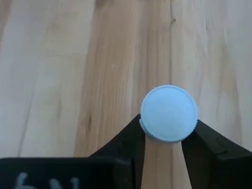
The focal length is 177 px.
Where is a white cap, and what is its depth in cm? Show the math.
Pixel: (169, 113)
Endpoints: (140, 110), (198, 116)
Span in pixels = √((198 − 140)² + (116 − 110)²) = 58 px
Physical span ≈ 2.5 cm
Distance = focal length × physical span ÷ span in pixels = 177 × 2.5 ÷ 58 = 7.6 cm
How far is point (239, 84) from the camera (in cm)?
14.6
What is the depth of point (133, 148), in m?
0.065
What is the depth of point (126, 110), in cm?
14.6
